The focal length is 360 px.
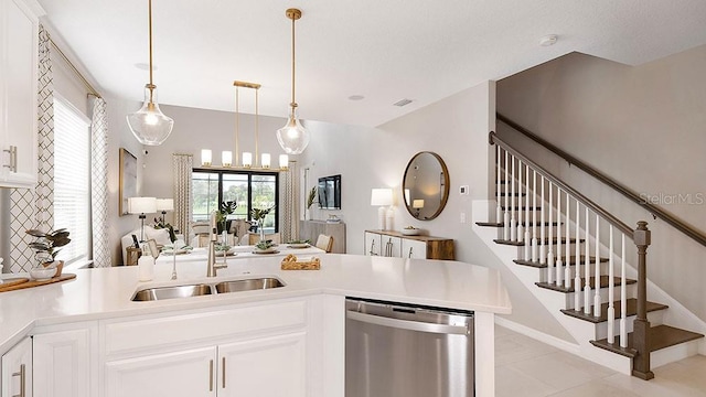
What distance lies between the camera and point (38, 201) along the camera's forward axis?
97.8 inches

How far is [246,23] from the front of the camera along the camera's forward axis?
2701mm

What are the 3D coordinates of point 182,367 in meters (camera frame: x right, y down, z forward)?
(-0.77, 0.77, 1.62)

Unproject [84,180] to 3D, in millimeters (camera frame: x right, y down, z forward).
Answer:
(-2943, -199, 3896)

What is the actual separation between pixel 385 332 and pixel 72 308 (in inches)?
55.1

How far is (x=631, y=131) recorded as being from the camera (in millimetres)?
3721

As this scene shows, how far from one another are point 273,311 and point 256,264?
35.9 inches

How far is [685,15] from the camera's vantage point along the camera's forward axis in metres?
2.60

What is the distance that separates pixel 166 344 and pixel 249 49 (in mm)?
2511

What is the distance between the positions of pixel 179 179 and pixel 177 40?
6.61 metres

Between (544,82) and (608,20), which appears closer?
(608,20)

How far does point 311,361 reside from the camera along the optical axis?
1.84m

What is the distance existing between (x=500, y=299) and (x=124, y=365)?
169 cm

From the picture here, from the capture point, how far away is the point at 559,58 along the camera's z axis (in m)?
4.49

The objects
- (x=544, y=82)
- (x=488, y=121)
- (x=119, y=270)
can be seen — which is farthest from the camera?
(x=544, y=82)

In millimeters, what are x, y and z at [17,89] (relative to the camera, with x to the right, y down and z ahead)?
(-1659, -537, 1756)

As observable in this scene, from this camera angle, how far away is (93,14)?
257 centimetres

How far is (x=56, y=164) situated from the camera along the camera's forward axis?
10.3ft

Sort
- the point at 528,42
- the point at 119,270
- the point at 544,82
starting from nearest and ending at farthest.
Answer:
the point at 119,270 < the point at 528,42 < the point at 544,82

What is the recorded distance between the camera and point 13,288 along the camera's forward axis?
5.90ft

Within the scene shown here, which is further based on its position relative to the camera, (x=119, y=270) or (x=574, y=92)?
(x=574, y=92)

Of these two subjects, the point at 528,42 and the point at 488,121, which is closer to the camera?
the point at 528,42

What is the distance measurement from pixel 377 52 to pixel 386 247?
285 centimetres
